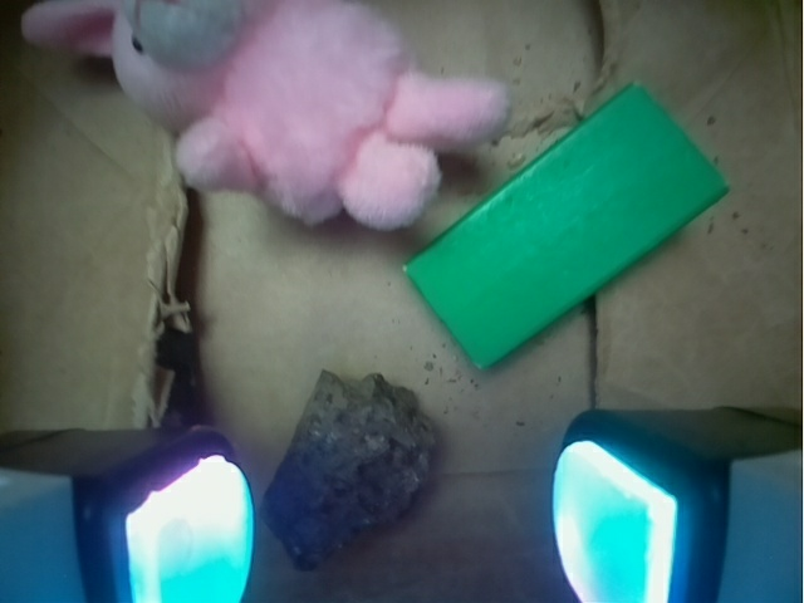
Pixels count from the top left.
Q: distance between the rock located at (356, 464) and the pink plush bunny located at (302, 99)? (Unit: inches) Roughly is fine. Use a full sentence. The straight-line distance between the rock and the pink plush bunny is 3 inches.
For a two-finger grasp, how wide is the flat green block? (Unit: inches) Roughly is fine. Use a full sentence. To grasp the flat green block, the gripper must open about 1 inch.
